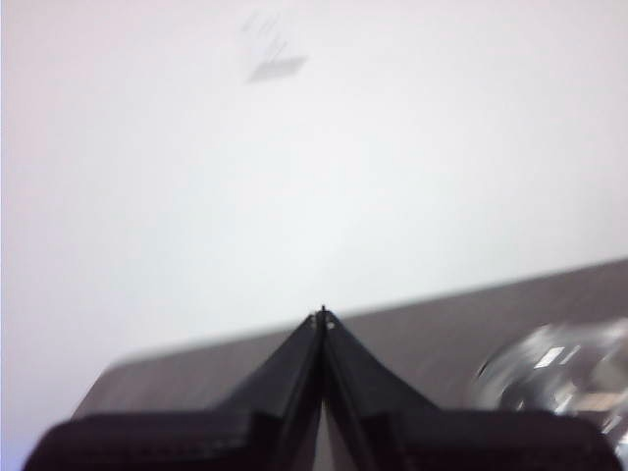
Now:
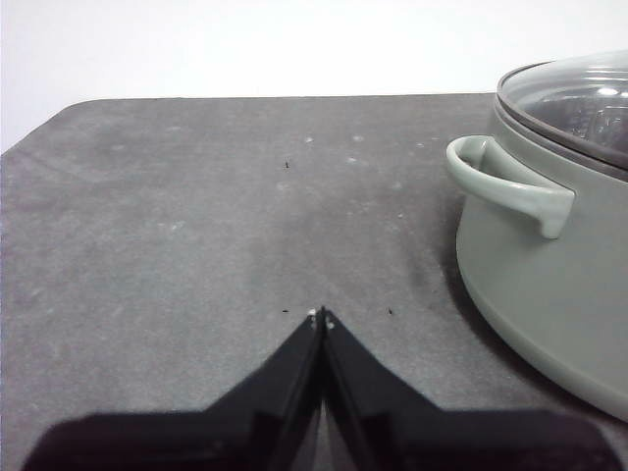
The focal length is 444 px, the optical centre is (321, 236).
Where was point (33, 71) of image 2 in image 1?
[68, 353]
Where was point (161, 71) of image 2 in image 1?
[179, 332]
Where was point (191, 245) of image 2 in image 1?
out of view
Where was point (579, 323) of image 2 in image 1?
out of view
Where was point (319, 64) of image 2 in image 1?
[313, 299]
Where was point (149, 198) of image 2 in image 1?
out of view
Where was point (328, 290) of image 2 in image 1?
out of view
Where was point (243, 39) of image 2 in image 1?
[247, 294]
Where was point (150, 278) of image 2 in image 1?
out of view
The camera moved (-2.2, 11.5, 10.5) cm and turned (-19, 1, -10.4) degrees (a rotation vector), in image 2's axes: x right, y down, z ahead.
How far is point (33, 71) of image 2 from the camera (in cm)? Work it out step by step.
Same point in image 1: (68, 353)
Lens distortion: small
Corrected for the turn = (68, 353) rotated by (19, -1, 10.4) degrees = (58, 156)
Parallax in y = 156 − 71 = 85 px
Pixels from centre = 156 − 236 = -80 px
Depth = (focal length × move down − pixels from centre × move ahead) / parallax = (444 × 11.5 − (-80) × 10.5) / 85 = (5106 − (-840)) / 85 = 5946 / 85 = 70.0 cm
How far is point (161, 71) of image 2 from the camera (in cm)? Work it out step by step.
Same point in image 1: (179, 332)
Lens distortion: small
Corrected for the turn = (179, 332) rotated by (19, -1, 10.4) degrees = (170, 156)
Parallax in y = 156 − 71 = 85 px
Pixels from centre = 156 − 236 = -80 px
Depth = (focal length × move down − pixels from centre × move ahead) / parallax = (444 × 11.5 − (-80) × 10.5) / 85 = (5106 − (-840)) / 85 = 5946 / 85 = 70.0 cm
